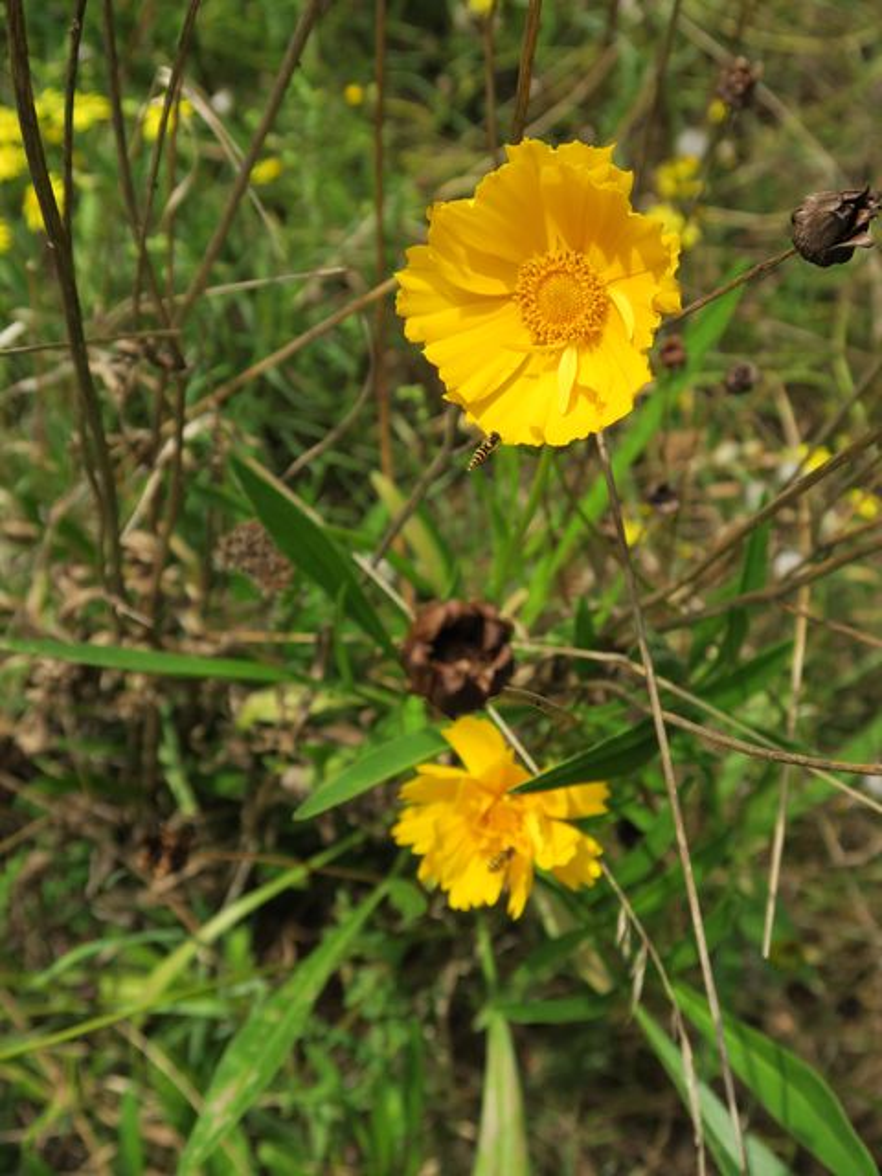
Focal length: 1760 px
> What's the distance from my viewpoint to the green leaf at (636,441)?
about 37.7 cm
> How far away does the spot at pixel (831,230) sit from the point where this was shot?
about 24.8 cm
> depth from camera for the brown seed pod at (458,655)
about 28.0 cm
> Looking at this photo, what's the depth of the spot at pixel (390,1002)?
about 39.2 cm
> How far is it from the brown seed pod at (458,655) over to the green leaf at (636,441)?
about 11.3 cm
